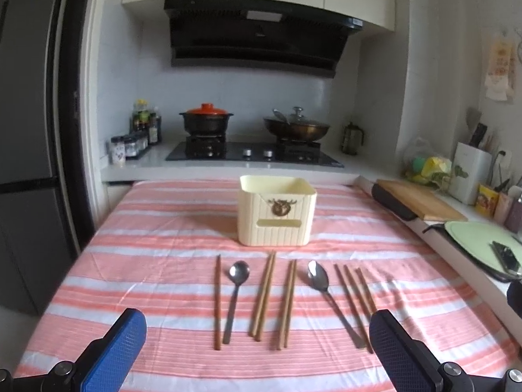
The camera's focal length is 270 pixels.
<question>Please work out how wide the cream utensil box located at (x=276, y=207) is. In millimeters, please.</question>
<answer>159 mm.</answer>
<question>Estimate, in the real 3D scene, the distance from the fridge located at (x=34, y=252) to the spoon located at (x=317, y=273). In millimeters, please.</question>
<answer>1209 mm.</answer>
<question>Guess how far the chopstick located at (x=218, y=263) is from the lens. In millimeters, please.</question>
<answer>511 mm.</answer>
